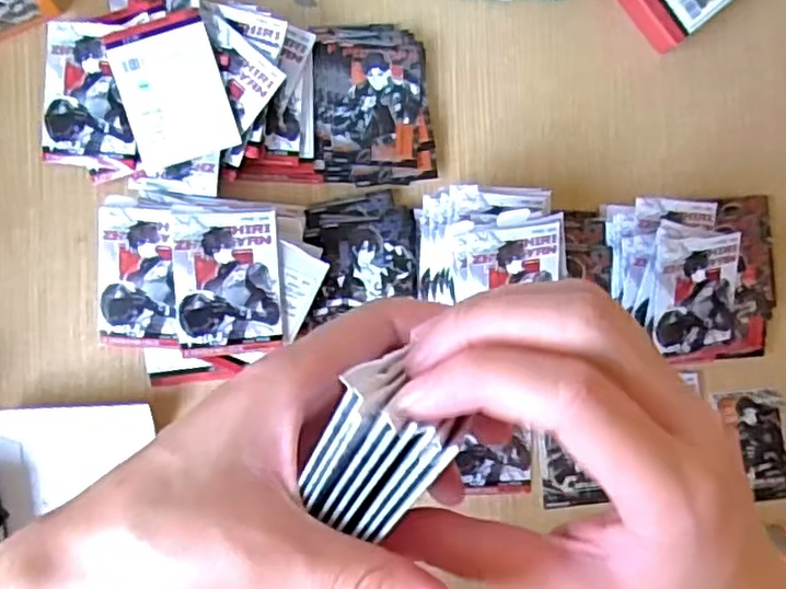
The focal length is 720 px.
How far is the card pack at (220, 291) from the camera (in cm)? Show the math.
Edge pixels: (227, 209), (227, 353)
Real size ≈ 10.5 cm
Size in pixels = 353 − 209 = 144 px
Depth = focal length × real size / size in pixels = 720 × 10.5 / 144 = 52.5 cm
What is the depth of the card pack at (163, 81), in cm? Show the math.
Edge pixels: (148, 22), (193, 159)
Real size ≈ 10.8 cm
Size in pixels = √((193 − 148)² + (159 − 22)²) = 144 px
Depth = focal length × real size / size in pixels = 720 × 10.8 / 144 = 54.0 cm
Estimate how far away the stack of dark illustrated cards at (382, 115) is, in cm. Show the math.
Edge pixels: (374, 24), (374, 185)
Real size ≈ 13.1 cm
Size in pixels = 185 − 24 = 161 px
Depth = focal length × real size / size in pixels = 720 × 13.1 / 161 = 58.6 cm
